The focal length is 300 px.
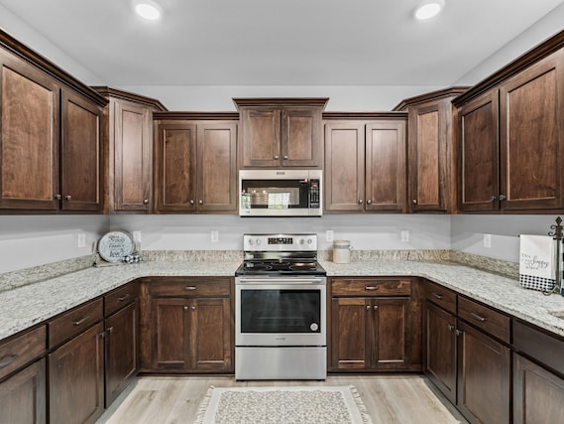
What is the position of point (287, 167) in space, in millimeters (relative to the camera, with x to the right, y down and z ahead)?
(58, -421, 2818)

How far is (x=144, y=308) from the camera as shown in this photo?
8.45 ft

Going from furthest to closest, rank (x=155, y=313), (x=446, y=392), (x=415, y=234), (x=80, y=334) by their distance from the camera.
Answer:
(x=415, y=234)
(x=155, y=313)
(x=446, y=392)
(x=80, y=334)

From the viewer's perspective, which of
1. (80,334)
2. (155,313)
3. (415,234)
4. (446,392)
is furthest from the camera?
(415,234)

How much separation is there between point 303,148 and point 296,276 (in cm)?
118

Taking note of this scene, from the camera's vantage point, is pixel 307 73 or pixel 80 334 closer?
pixel 80 334

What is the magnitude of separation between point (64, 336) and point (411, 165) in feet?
9.54

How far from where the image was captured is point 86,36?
237 centimetres

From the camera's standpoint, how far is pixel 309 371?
2.52 m

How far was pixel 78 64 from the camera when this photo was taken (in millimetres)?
2774

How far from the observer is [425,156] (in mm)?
2734

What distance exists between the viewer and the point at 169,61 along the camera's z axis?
2.74 meters

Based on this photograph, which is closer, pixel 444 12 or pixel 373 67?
pixel 444 12

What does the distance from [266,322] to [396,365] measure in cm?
120

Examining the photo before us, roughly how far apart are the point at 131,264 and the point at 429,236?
3.08 m

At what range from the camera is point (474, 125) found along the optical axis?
235cm

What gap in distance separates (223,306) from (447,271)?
195 centimetres

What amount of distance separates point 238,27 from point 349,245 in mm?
2117

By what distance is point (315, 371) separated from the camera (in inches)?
99.3

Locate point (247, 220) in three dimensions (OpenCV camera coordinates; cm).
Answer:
(-37, 10, 321)

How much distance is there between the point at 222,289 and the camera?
2.58 meters

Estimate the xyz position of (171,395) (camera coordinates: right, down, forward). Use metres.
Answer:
(-0.87, 1.44, 2.37)
